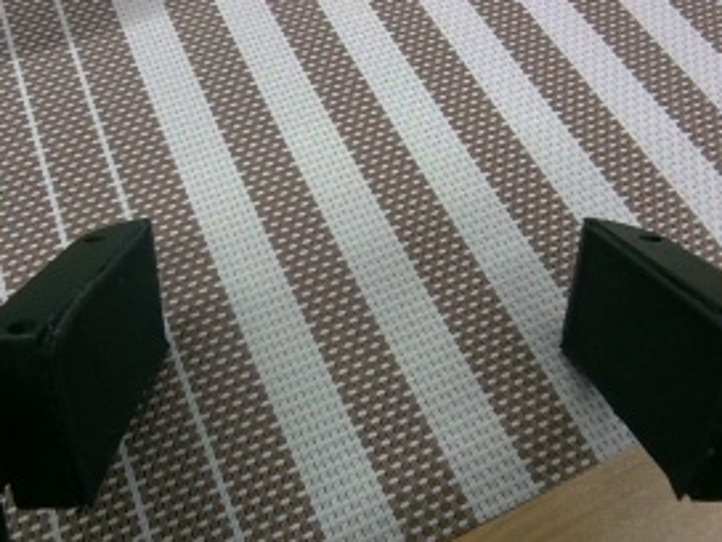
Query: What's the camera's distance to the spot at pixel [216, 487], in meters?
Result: ~0.090 m
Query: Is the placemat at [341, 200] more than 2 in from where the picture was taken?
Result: Yes
